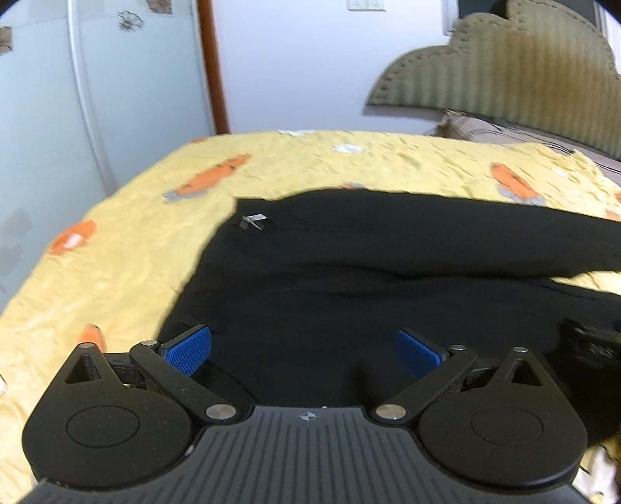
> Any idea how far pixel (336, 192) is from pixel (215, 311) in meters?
~0.249 m
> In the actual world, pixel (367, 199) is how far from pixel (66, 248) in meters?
~0.484 m
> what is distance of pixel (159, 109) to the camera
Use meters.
~0.948 m
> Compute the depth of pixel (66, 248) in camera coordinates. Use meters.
~0.354 m
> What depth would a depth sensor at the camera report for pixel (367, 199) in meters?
~0.397 m
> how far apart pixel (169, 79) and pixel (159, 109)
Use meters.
~0.170 m
